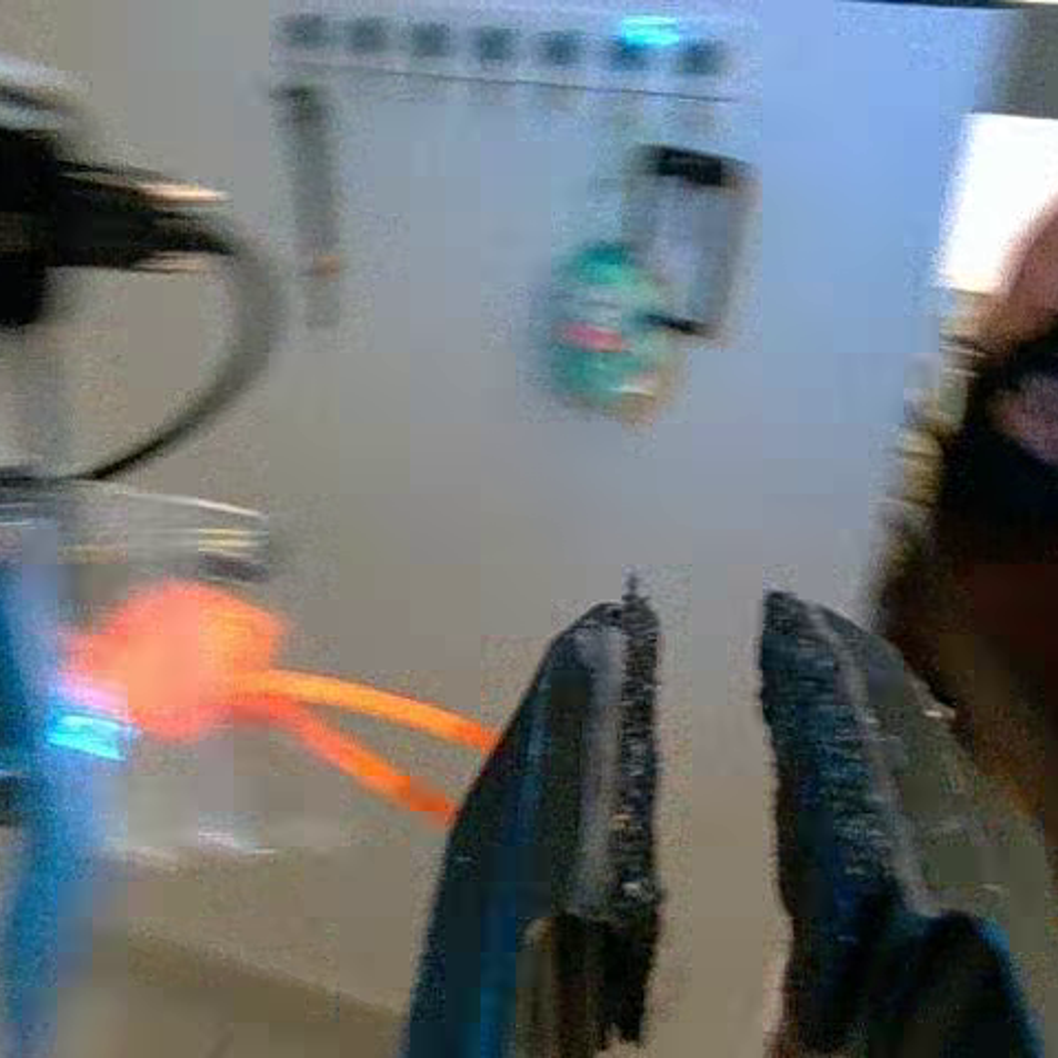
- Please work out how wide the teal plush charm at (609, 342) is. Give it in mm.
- I'd put it at 74mm.
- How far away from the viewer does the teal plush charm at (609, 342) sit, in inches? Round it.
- 22in from the camera.
